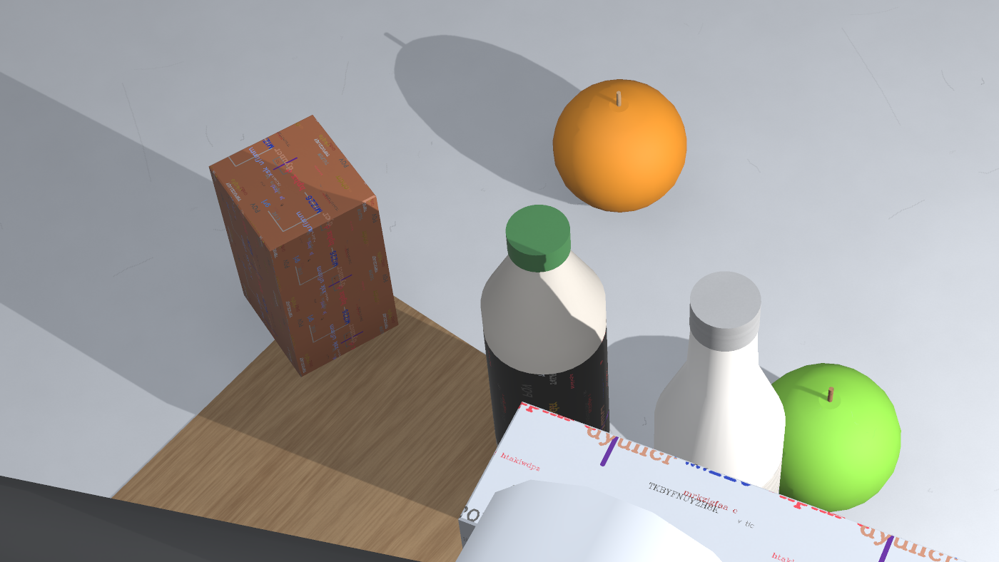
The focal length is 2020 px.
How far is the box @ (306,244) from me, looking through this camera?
around 104.4 cm

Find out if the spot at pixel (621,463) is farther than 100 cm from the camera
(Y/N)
N

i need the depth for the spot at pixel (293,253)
around 104.3 cm

